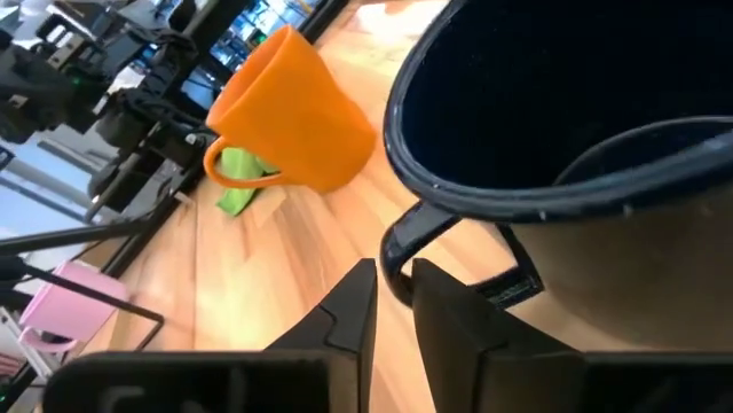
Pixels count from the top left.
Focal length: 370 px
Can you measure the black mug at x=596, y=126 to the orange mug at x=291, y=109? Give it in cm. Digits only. 16.7
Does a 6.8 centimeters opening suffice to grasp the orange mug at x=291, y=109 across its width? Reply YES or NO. NO
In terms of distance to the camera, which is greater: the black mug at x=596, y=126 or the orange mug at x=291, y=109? orange mug
